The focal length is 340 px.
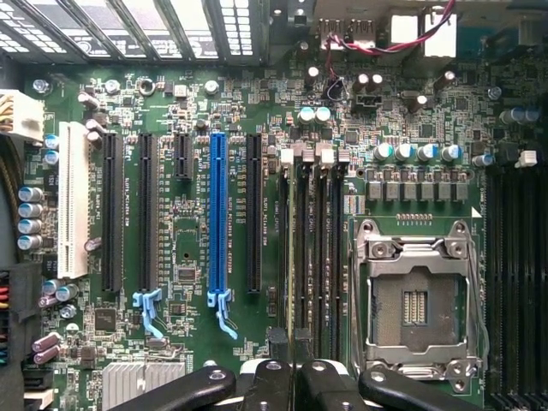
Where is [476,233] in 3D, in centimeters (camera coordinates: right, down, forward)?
(12.3, 1.5, 20.3)

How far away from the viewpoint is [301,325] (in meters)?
0.197

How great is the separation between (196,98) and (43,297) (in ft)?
0.473

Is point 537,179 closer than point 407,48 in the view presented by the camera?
No

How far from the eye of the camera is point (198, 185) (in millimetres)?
199

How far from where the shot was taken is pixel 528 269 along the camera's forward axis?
20.2 cm

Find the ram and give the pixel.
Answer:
(291, 248)

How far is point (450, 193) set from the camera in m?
0.199

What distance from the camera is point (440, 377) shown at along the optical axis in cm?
19.6

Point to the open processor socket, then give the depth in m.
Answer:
(415, 300), 0.199 m

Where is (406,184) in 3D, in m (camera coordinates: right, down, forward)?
(0.078, -0.015, 0.197)

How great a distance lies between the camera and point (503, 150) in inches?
7.73

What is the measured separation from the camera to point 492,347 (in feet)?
0.655

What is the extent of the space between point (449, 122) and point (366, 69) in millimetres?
59

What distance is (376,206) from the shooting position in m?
0.202

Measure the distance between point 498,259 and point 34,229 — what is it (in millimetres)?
273

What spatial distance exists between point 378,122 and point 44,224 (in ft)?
0.680

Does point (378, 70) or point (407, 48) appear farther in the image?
point (378, 70)
